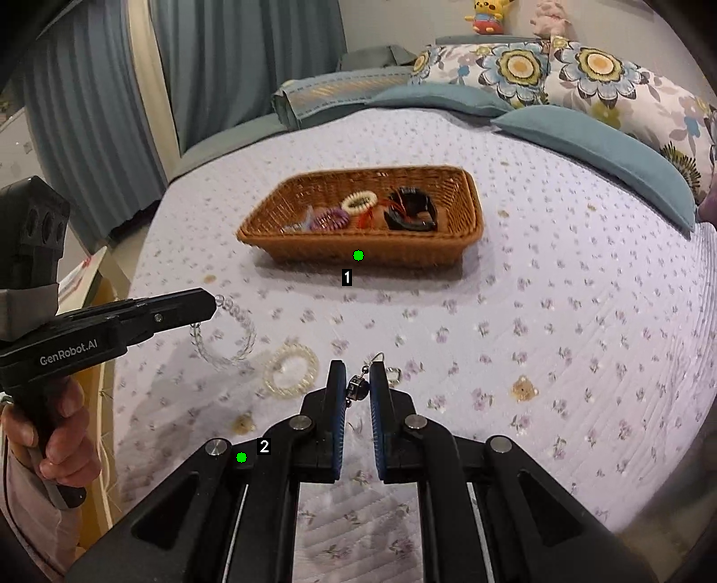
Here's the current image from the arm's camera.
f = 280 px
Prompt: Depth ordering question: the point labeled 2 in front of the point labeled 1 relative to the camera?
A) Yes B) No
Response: A)

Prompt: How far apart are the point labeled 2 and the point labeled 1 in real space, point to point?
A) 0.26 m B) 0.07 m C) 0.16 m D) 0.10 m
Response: A)

